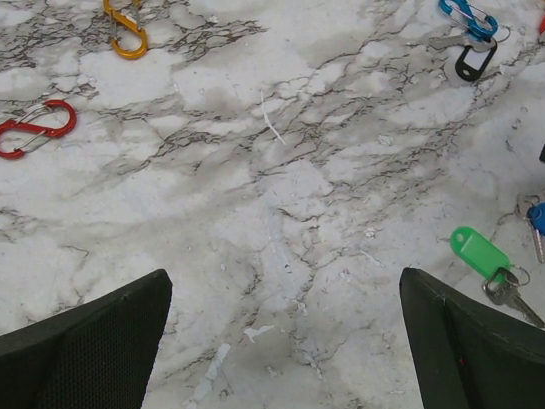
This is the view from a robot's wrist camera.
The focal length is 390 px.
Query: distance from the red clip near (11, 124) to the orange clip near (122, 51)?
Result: The straight-line distance between the red clip near (11, 124) and the orange clip near (122, 51) is 0.081 m.
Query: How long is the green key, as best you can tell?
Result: The longest side of the green key is approximately 0.040 m.
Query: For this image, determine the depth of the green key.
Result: The estimated depth of the green key from the camera is 0.271 m.
